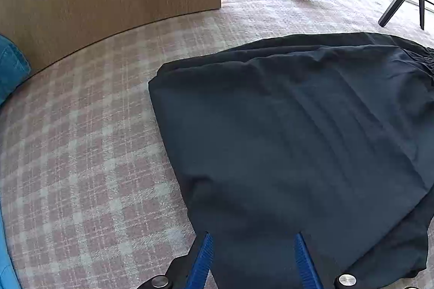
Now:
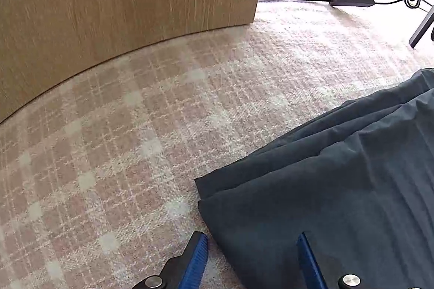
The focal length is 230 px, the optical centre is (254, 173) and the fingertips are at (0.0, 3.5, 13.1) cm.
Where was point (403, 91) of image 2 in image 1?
[329, 40]
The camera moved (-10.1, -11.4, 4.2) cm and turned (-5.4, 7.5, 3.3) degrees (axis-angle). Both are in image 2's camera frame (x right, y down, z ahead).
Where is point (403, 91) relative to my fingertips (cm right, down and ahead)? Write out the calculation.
Match in image 1: (329, 40)
Lens distortion: too large to triangulate
Depth ≈ 21.3 cm
Right of the camera ≈ 17.2 cm
Down from the camera ≈ -9.5 cm
Offset = (right, down, depth) − fingertips = (17.2, -9.5, 21.3) − (0.0, 3.5, 13.1) = (17.2, -13.0, 8.2) cm
Between the fingers? no
